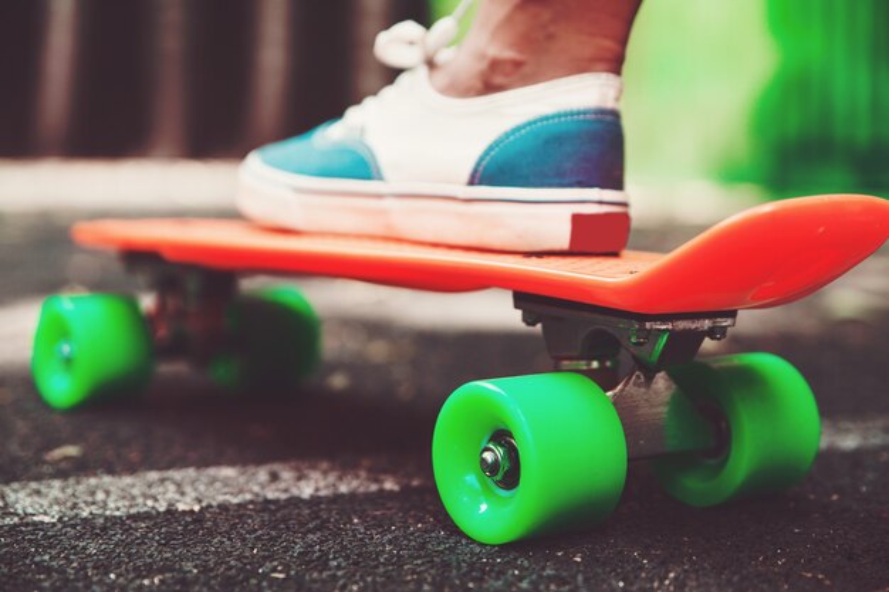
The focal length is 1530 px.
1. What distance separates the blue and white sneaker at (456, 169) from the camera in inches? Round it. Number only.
27
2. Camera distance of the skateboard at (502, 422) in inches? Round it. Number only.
23
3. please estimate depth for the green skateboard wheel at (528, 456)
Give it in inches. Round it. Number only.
22
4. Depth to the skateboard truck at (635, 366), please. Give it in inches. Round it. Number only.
24
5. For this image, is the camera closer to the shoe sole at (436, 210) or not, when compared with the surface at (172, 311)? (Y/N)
Y
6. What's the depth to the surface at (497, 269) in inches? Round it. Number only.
24
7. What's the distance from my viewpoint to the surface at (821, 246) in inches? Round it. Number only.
21
